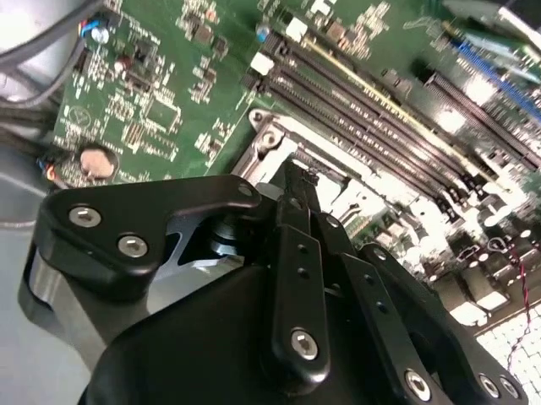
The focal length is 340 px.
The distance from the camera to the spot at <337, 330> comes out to 7.9 cm.
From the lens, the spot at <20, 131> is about 21.6 cm away.
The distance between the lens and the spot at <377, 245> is 12.4 cm.
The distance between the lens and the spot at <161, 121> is 19.1 cm.
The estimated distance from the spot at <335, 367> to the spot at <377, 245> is 6.4 cm.
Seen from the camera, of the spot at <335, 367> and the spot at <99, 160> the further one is the spot at <99, 160>.
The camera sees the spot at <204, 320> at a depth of 6.7 cm.
